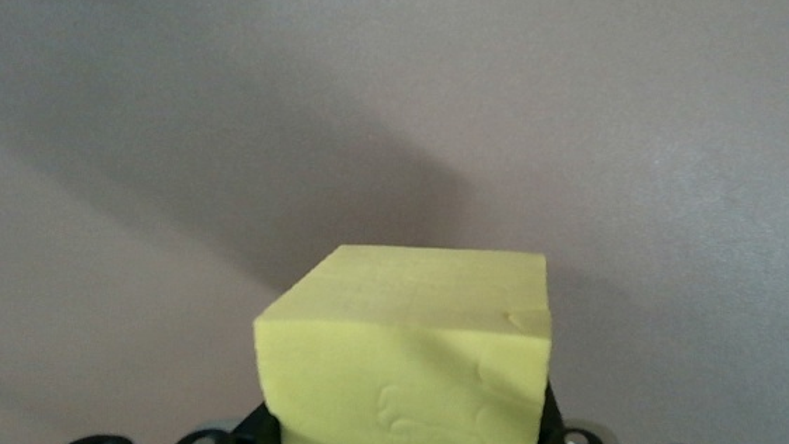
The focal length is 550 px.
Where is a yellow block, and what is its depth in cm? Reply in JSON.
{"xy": [403, 356], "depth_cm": 11.4}
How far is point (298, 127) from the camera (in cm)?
21.7
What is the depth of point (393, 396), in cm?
11.6
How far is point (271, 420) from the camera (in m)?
0.12
